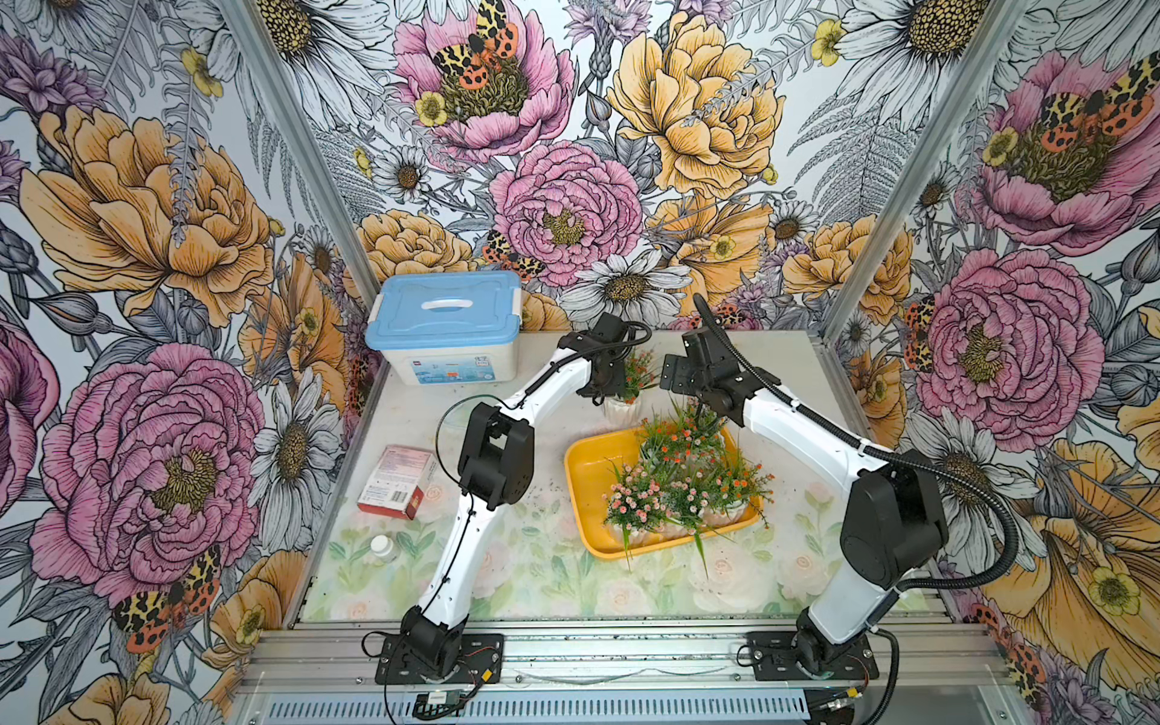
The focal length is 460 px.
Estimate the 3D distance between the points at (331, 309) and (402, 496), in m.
0.436
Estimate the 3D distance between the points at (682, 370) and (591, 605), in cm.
44.5
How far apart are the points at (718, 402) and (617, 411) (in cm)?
37.8
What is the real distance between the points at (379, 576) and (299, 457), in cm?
27.8
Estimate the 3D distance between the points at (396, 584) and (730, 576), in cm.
61.1
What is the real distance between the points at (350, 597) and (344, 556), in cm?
8.3
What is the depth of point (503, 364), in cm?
107.8
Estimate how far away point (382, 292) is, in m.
1.085
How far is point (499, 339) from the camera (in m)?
0.996
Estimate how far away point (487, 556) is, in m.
0.866
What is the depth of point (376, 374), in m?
1.218
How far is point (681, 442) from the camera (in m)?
0.846
